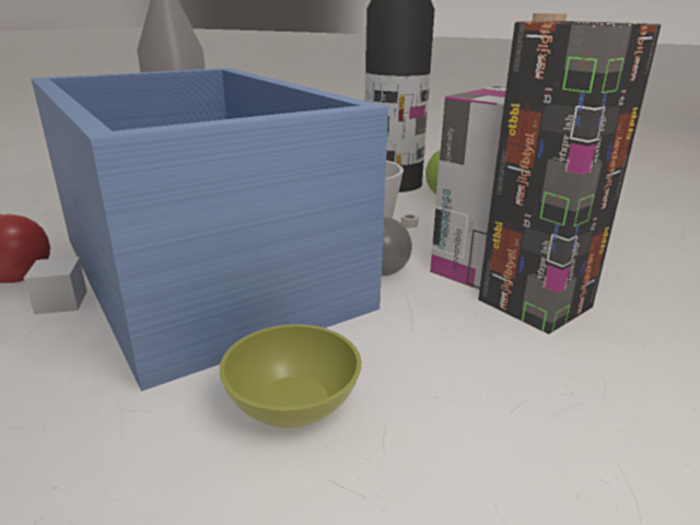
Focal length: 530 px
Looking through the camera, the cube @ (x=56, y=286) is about 0.439 meters away.
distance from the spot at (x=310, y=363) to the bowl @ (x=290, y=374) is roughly 0.015 meters
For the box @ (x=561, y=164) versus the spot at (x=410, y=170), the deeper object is the spot at (x=410, y=170).
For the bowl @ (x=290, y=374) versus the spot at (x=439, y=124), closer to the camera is the bowl @ (x=290, y=374).
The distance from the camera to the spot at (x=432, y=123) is 1.197 meters.
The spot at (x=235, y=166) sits 0.337 meters from the camera.
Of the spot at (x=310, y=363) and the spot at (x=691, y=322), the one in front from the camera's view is the spot at (x=310, y=363).
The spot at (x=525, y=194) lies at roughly 0.407 meters from the camera.
